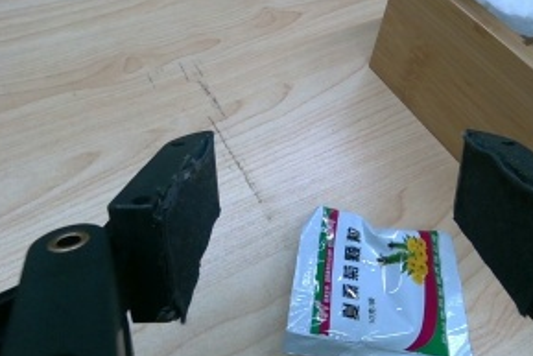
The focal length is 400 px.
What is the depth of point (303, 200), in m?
0.207
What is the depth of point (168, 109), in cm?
23.1
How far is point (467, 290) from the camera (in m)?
0.189
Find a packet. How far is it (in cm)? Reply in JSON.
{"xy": [375, 316], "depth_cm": 16.4}
